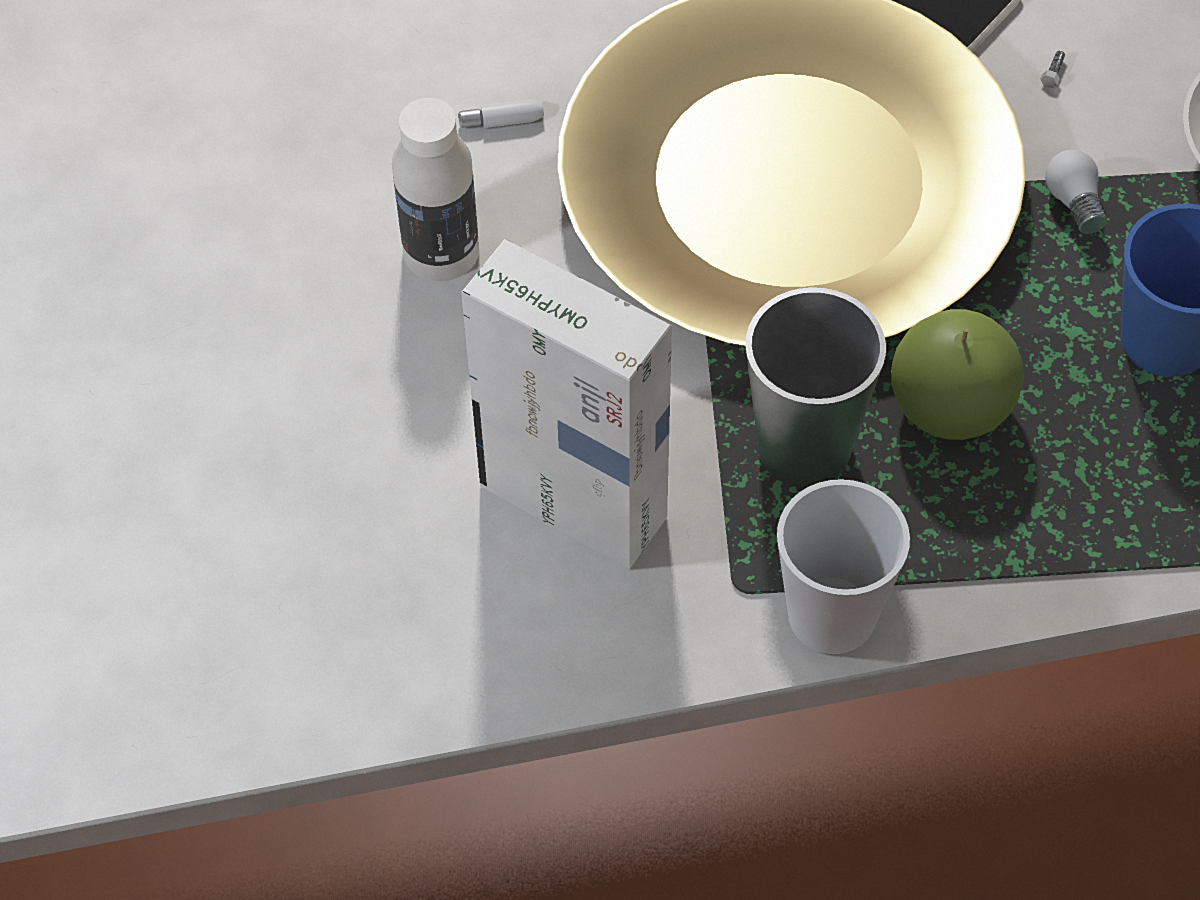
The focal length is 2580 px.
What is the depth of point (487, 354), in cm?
125.8
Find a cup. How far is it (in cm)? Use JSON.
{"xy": [839, 555], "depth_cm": 132.5}
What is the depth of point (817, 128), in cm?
149.6
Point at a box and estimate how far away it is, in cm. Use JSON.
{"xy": [569, 401], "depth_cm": 124.7}
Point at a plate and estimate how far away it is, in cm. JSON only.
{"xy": [790, 160], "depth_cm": 148.4}
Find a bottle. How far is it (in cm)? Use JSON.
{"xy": [435, 192], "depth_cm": 138.1}
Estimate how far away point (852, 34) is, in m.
1.52
